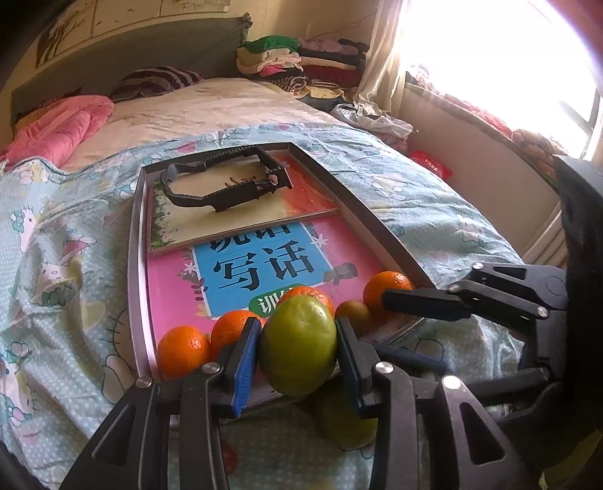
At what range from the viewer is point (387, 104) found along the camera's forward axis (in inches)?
54.13

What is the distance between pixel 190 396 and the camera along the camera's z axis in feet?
0.200

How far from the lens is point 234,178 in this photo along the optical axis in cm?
27.3

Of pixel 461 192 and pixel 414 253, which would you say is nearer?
pixel 414 253

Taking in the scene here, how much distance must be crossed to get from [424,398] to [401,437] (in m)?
0.025

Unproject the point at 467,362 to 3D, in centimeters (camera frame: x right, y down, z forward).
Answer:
(16.2, 9.5, 16.4)

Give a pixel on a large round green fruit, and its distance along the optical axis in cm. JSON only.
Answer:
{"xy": [298, 345], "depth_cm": 9.7}

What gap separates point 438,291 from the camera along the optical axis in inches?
5.12

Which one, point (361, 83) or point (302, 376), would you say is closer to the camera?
point (302, 376)

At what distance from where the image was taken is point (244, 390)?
77 millimetres

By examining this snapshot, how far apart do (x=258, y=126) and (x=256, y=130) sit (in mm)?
26

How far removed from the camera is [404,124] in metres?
1.208

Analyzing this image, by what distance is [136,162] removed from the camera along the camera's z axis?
0.966 feet

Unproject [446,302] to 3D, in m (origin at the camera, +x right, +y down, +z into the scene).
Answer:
(0.091, 0.024, 0.121)

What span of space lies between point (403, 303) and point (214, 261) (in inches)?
6.21

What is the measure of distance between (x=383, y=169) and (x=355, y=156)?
63 millimetres

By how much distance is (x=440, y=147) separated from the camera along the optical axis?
1.276m

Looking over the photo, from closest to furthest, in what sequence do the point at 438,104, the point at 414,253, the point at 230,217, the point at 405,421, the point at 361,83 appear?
the point at 405,421 < the point at 230,217 < the point at 414,253 < the point at 438,104 < the point at 361,83
